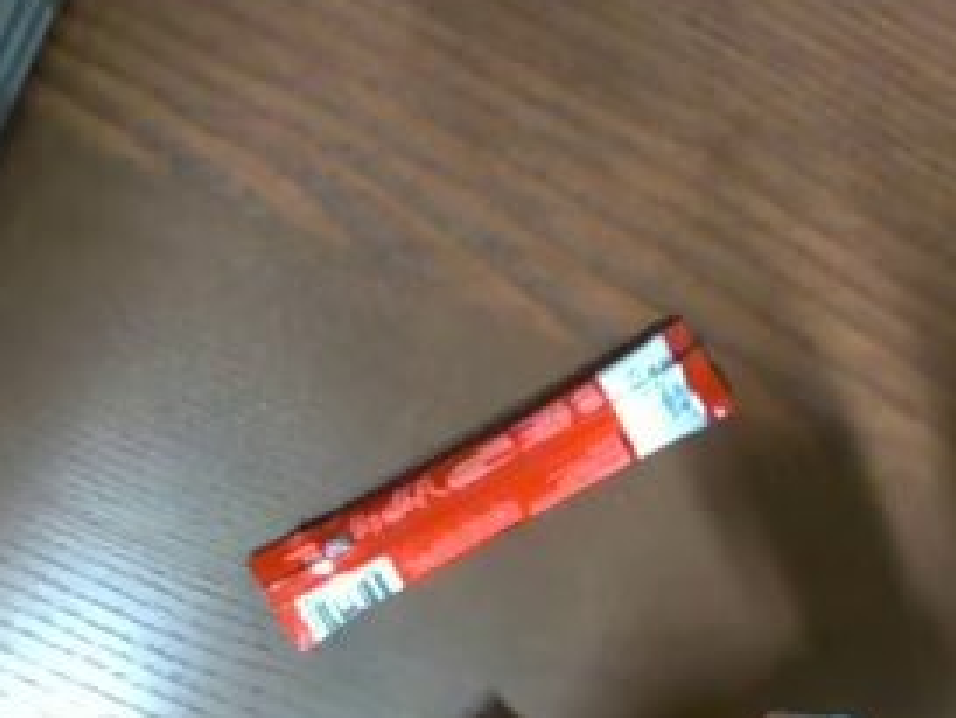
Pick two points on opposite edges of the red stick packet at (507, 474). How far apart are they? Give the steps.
Real size ≈ 15.6 cm
Opposite edges: (273, 605), (708, 364)
Size in the image = √((708 - 273)² + (605 - 364)²) = 497 px
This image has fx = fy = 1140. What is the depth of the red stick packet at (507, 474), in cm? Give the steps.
Distance = focal length · real size / size in the image = 1140 · 15.6 / 497 = 35.8 cm
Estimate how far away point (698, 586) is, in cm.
37.7
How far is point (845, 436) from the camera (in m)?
0.374
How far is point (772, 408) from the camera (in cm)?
37.0
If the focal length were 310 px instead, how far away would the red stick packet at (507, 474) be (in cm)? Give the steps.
Distance = focal length · real size / size in the image = 310 · 15.6 / 497 = 9.7 cm
